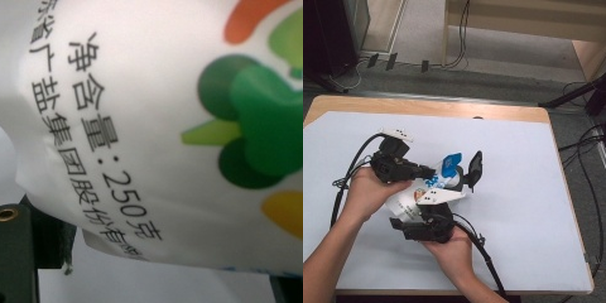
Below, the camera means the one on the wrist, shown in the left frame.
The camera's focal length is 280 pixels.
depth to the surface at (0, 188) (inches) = 8.0
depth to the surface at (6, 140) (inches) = 9.5
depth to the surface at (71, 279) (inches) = 5.8
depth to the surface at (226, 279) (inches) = 5.2
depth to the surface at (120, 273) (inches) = 5.7
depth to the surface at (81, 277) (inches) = 5.8
